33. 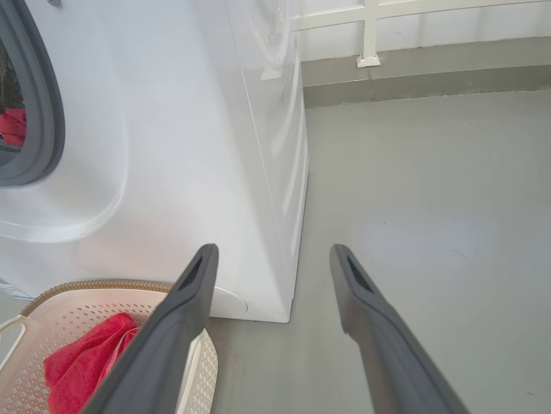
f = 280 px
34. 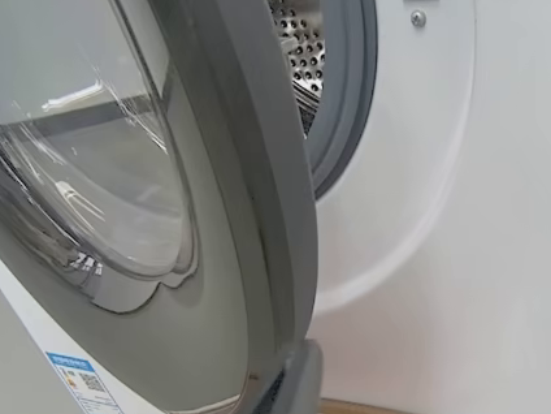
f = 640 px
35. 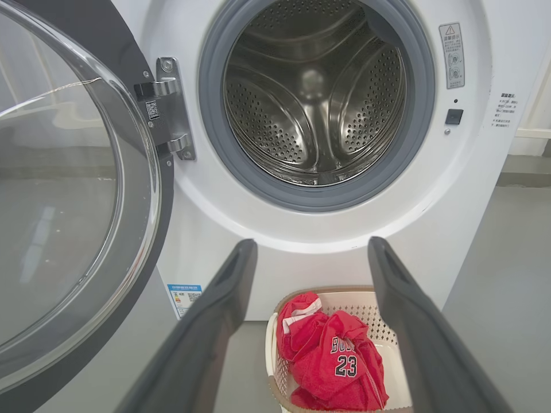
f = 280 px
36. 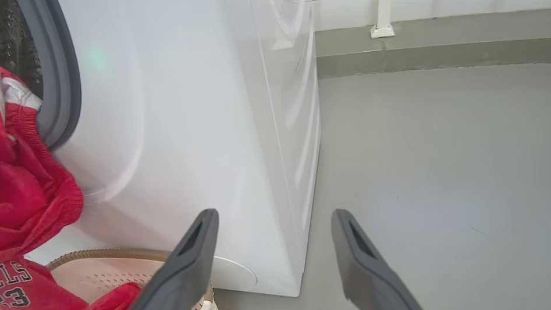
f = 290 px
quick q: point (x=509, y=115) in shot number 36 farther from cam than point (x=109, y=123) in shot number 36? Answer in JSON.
{"value": true}
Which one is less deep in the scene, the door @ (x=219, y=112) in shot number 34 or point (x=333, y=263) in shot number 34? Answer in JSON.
{"value": "door @ (x=219, y=112) in shot number 34"}
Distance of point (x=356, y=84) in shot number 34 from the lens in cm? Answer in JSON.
{"value_cm": 42}
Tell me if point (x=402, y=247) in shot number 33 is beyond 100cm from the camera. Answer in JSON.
{"value": false}
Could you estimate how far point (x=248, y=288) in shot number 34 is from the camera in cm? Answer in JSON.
{"value_cm": 27}
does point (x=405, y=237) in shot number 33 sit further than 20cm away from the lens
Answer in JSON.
{"value": true}
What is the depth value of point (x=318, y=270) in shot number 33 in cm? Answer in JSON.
{"value_cm": 54}
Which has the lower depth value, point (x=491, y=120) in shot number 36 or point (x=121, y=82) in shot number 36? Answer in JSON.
{"value": "point (x=121, y=82) in shot number 36"}
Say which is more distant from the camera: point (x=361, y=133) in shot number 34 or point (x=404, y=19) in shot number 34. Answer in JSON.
{"value": "point (x=361, y=133) in shot number 34"}
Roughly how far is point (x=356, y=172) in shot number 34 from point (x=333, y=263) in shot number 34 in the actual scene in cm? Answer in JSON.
{"value_cm": 9}
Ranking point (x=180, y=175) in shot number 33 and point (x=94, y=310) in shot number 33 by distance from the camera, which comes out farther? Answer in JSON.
{"value": "point (x=94, y=310) in shot number 33"}
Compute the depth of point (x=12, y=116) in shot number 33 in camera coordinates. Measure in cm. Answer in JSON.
{"value_cm": 35}
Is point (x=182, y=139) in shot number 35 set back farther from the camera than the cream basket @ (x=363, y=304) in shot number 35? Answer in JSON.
{"value": false}
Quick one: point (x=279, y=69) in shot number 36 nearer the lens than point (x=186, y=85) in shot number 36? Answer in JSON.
{"value": false}
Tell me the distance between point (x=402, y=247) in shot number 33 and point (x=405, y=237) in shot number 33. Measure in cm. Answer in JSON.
{"value_cm": 3}
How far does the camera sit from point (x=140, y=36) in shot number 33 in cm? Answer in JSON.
{"value_cm": 18}
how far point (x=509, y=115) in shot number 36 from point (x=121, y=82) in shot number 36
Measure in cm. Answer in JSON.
{"value_cm": 87}
